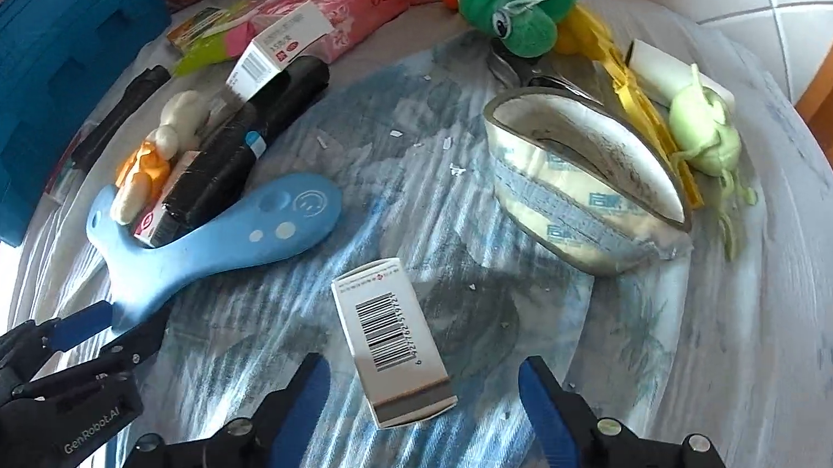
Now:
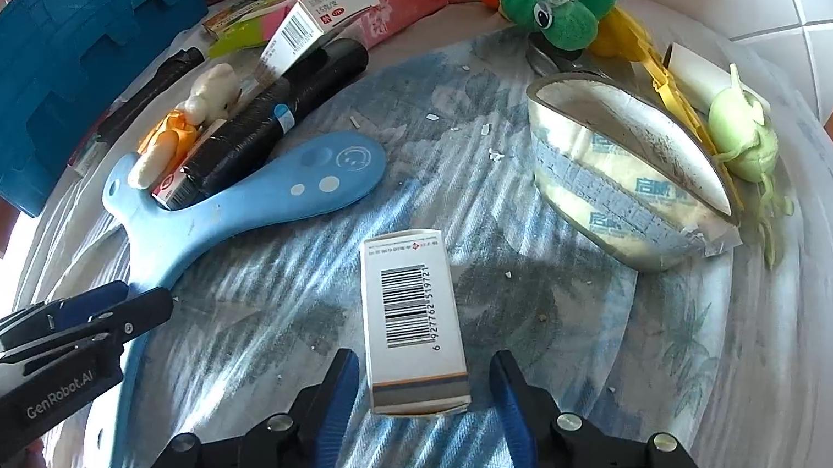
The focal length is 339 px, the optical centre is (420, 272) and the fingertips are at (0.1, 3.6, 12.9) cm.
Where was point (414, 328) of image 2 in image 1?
[395, 350]
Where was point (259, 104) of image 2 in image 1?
[229, 133]
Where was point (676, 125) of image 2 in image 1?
[632, 133]
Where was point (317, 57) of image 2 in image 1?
[280, 80]
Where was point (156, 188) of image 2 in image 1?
[138, 226]
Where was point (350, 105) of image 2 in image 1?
[316, 125]
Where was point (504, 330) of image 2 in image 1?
[471, 337]
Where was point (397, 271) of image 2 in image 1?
[369, 303]
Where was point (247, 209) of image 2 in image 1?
[213, 253]
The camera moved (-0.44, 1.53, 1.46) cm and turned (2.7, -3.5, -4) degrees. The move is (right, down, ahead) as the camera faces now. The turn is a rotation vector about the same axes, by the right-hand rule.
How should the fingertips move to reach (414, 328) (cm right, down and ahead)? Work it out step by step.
In image 1: (395, 350)
Lens distortion: small
Corrected for the turn = (395, 350) rotated by (-2.7, 3.5, 4) degrees = (410, 365)
Disparity in y = 365 - 328 = 37 px
Pixels from centre = 365 - 272 = 93 px
Depth = (focal length · move down - pixels from centre · move ahead) / disparity = (339 · 1.53 - 93 · 1.46) / 37 = (518.67 - 135.78) / 37 = 382.89 / 37 = 10.3 cm
Right of the camera = (x - centre x) · depth / focal length = (414 - 420) · 10.3 / 339 = -0.2 cm
Down from the camera = (y - centre y) · depth / focal length = (328 - 272) · 10.3 / 339 = 1.7 cm
Offset = (right, down, depth) - fingertips = (-0.2, 1.7, 10.3) - (0.1, 3.6, 12.9) = (-0.3, -1.9, -2.6) cm
Between the fingers? no
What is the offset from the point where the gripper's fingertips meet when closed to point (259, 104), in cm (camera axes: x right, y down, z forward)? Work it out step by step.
In image 1: (229, 133)
Lens distortion: large, but it mostly cancels out here
Corrected for the turn = (229, 133) rotated by (-2.7, 3.5, 4) degrees = (268, 144)
Disparity in y = 144 - 104 = 40 px
Pixels from centre = 144 - 272 = -128 px
Depth = (focal length · move down - pixels from centre · move ahead) / disparity = (339 · 1.53 - (-128) · 1.46) / 40 = (518.67 - (-186.88)) / 40 = 705.55 / 40 = 17.6 cm
Right of the camera ≈ -10.1 cm
Down from the camera ≈ -10.6 cm
Offset = (right, down, depth) - fingertips = (-10.1, -10.6, 17.6) - (0.1, 3.6, 12.9) = (-10.2, -14.2, 4.7) cm
Between the fingers? no
